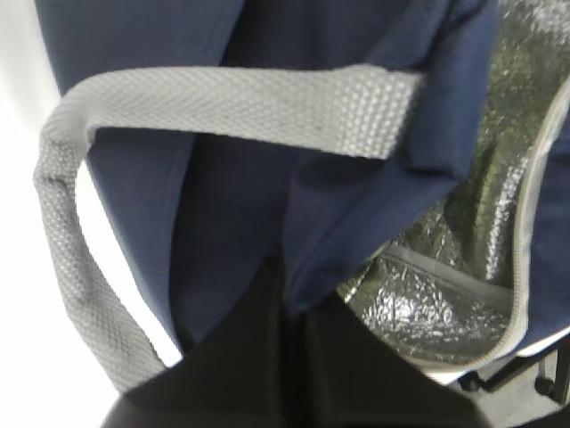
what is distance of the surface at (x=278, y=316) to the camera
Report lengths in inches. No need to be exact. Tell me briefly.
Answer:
Around 3 inches.
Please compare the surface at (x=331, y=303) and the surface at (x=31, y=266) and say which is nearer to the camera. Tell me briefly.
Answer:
Should be the surface at (x=331, y=303).
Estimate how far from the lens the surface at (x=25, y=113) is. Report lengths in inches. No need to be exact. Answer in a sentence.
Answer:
I'd say 10 inches.
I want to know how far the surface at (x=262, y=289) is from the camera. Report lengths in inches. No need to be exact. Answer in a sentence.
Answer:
It's 4 inches away.
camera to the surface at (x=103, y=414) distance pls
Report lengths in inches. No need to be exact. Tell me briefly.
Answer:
11 inches or so.
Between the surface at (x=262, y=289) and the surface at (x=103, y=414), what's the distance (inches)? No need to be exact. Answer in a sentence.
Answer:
They're about 10 inches apart.
